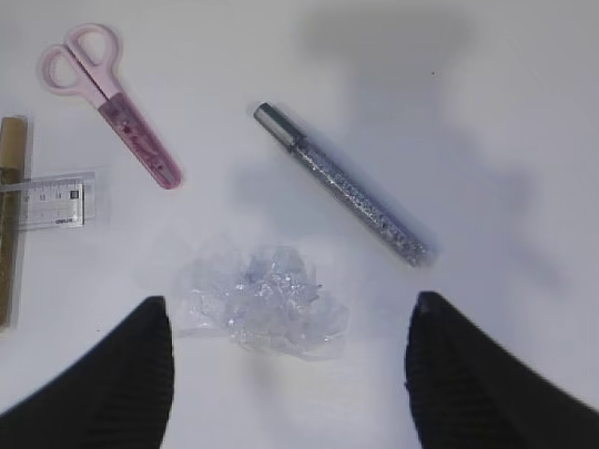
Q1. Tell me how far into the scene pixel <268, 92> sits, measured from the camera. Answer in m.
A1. 0.328 m.

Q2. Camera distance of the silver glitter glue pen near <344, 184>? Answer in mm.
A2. 305 mm.

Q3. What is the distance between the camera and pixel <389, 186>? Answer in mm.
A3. 314 mm.

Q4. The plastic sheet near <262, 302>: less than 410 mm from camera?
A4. Yes.

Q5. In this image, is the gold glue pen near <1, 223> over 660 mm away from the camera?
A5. No.

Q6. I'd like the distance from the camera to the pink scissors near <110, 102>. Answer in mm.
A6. 334 mm.

